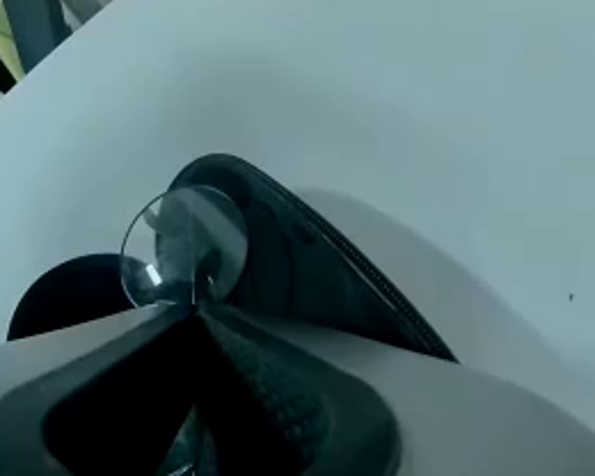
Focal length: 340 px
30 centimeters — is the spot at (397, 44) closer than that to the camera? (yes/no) Yes.
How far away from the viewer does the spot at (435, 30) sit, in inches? 7.2 inches.
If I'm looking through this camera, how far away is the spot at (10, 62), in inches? 42.3 inches.
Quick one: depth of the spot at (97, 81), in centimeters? 26.1 centimeters.
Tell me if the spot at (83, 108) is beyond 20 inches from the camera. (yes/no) No.
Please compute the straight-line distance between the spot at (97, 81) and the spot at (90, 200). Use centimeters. 14.7 centimeters.
